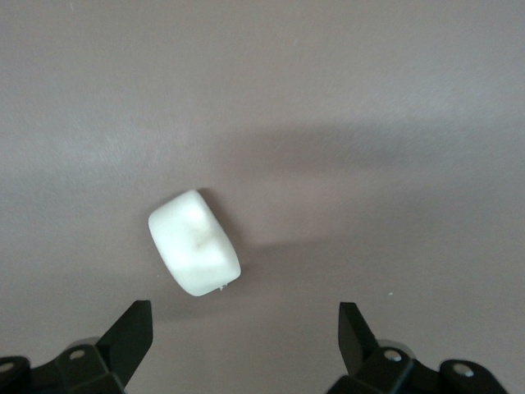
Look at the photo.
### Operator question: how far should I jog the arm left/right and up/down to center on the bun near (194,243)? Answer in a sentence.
Aiming the tool tip at the bun near (194,243) without moving forward requires 1.2 in to the left and 1.4 in up.

